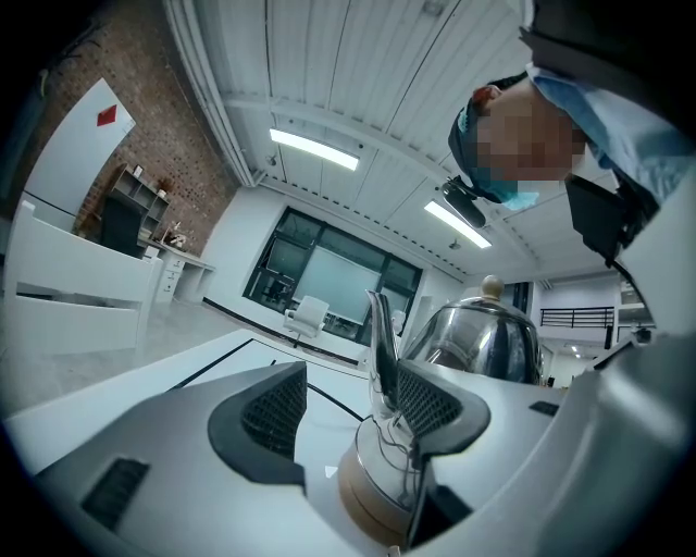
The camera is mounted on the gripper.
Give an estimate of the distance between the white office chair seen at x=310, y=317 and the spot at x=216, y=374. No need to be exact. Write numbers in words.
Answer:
Eight feet
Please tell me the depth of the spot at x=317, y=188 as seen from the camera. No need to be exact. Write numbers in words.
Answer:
Ten feet
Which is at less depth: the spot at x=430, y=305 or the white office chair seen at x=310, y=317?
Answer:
The white office chair seen at x=310, y=317
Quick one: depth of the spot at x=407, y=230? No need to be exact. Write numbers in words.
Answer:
Eleven feet
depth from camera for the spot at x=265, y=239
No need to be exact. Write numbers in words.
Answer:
Ten feet
